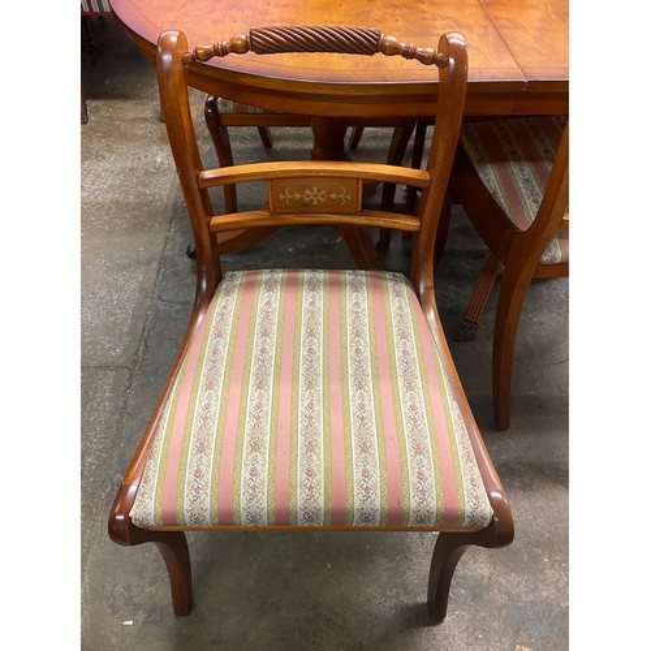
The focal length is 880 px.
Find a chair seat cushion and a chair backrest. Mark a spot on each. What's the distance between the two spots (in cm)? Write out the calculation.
Chair seat cushion: pixel (313, 413), depth ≈ 125.5 cm
Chair backrest: pixel (315, 175), depth ≈ 134.9 cm
Gap across the image ≈ 35.6 cm
Depth gap = 134.9 - 125.5 = 9.4 cm
Straight-line distance = √(gap across the image² + depth gap²) = √(35.6² + 9.4²) = 36.8 cm
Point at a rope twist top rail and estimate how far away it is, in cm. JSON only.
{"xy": [319, 44], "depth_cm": 123.6}
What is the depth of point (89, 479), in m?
1.732
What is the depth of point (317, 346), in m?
1.348
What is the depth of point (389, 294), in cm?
143.7
